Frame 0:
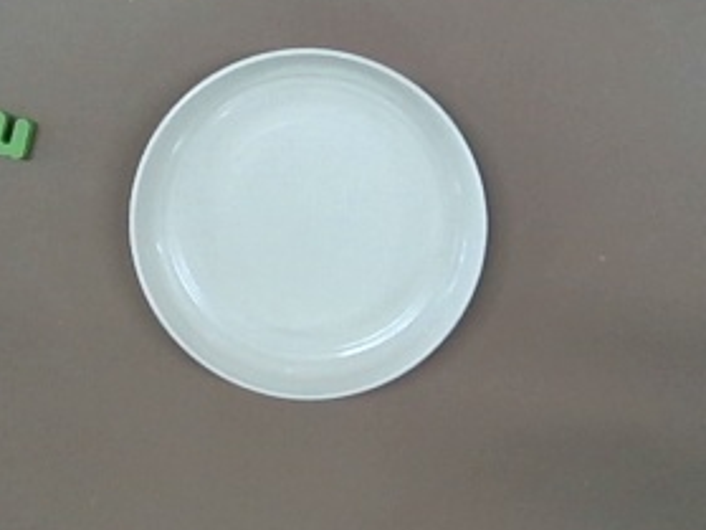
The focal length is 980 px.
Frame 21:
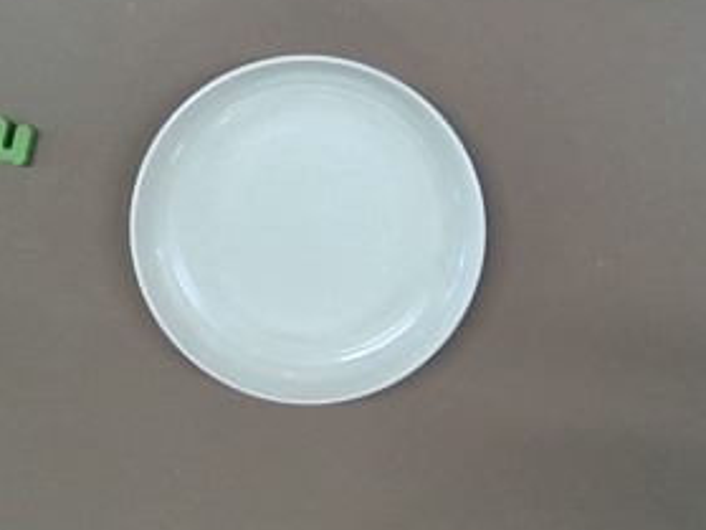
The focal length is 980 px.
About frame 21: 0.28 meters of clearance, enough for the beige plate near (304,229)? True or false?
True
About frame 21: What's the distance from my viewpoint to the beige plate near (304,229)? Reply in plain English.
Its depth is about 0.569 meters.
